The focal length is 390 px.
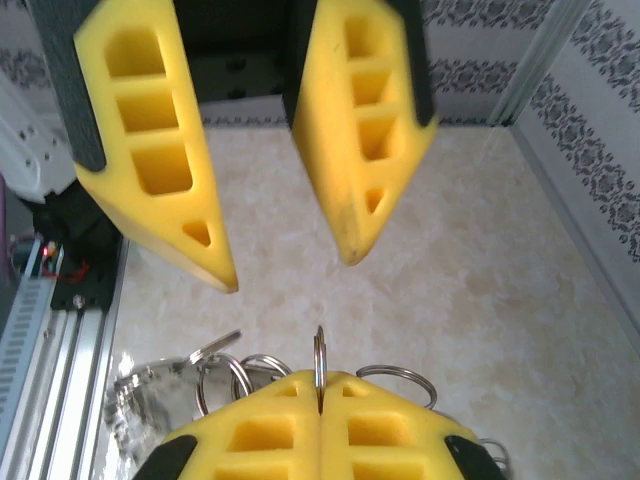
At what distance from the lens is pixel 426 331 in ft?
1.760

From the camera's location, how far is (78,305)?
498mm

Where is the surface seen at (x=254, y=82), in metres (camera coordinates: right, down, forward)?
(-0.023, -0.057, 0.138)

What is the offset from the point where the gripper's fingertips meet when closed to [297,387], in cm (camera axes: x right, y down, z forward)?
(-0.5, -0.5, -1.1)

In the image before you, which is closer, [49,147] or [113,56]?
[113,56]

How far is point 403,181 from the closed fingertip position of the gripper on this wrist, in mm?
54

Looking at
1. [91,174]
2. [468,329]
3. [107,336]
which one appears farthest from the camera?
[468,329]

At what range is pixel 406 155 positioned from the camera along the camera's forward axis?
0.096 m

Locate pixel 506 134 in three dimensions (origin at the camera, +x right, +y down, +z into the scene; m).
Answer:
(0.380, -0.224, 0.798)

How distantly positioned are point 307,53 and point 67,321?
20.59 inches

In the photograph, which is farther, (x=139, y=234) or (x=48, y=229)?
(x=48, y=229)

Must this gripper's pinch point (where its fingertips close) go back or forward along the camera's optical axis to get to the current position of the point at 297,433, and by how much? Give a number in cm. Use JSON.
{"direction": "back", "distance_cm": 2.7}

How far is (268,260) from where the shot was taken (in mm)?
574

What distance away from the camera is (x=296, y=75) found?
12.0cm

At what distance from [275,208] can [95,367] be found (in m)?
0.328

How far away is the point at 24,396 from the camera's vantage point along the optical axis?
44.1 cm

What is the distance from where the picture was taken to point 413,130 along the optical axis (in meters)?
0.097

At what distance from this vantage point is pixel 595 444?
1.554 feet

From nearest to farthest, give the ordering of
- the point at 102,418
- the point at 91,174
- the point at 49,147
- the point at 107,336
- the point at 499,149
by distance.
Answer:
1. the point at 91,174
2. the point at 49,147
3. the point at 102,418
4. the point at 107,336
5. the point at 499,149

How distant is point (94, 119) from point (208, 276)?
3.9cm

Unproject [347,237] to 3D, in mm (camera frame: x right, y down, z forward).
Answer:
(7, -2, 102)

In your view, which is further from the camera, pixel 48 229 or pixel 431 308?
pixel 431 308

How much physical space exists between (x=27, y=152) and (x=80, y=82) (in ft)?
1.295

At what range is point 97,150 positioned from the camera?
78mm

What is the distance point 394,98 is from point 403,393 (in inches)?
17.97

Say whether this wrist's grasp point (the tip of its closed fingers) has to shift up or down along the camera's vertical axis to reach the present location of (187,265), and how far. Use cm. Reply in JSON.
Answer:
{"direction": "up", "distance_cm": 3.0}

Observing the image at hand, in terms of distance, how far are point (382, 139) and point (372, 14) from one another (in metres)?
0.029
